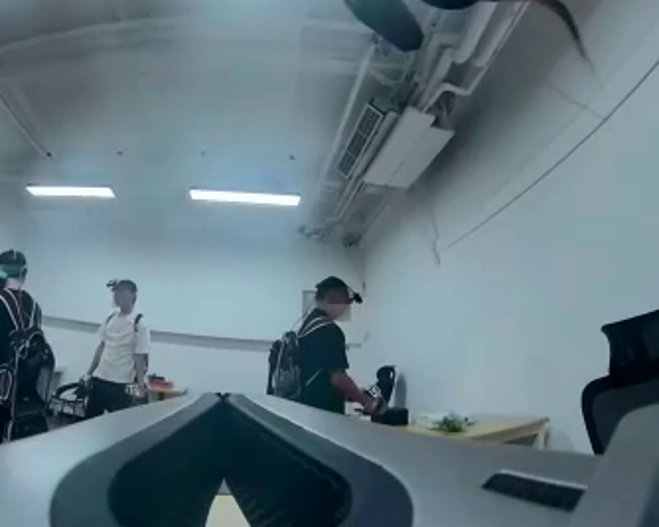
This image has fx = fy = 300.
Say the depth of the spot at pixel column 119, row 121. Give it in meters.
around 2.504 meters
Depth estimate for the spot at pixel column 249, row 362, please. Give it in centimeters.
around 427.2 centimeters
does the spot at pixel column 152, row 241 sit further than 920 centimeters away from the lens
no
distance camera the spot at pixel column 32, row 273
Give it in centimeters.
around 333.2 centimeters
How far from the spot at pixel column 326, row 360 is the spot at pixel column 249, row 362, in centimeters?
around 301.8 centimeters
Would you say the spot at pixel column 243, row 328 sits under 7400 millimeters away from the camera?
yes
